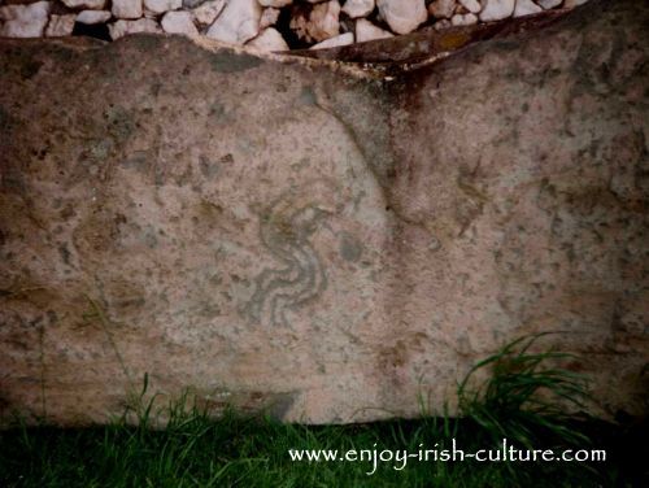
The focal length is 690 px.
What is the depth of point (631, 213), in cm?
172.3
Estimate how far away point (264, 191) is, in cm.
179.9
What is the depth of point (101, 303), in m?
1.846
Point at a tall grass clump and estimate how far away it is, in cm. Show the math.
Location: (526, 396)
Opposite edges: (460, 383), (586, 406)
Span in pixels = √((586 − 460)² + (406 − 383)²) = 128 px
Physical span ≈ 34.0 cm
Distance from the camera = focal length × physical span / span in pixels = 690 × 34.0 / 128 = 183.3 cm
